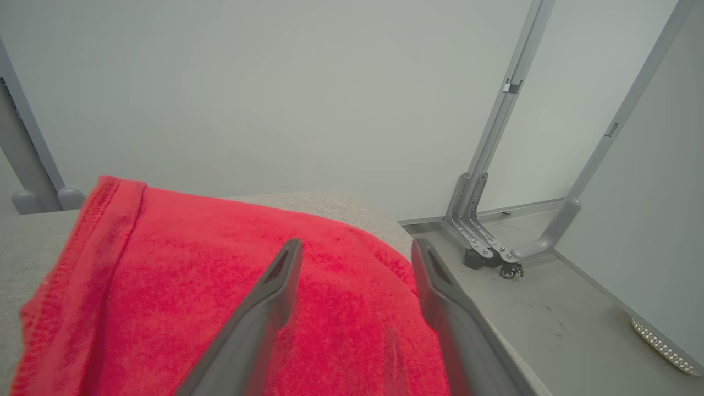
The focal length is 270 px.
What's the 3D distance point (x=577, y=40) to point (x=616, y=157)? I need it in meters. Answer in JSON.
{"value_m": 0.334}

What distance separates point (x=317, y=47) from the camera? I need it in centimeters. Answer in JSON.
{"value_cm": 52.8}

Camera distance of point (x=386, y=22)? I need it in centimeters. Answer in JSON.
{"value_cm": 54.5}

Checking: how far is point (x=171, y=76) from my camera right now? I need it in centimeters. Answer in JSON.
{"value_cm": 46.9}

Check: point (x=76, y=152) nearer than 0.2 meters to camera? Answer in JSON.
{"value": false}

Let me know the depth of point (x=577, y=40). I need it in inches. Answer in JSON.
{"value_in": 26.9}

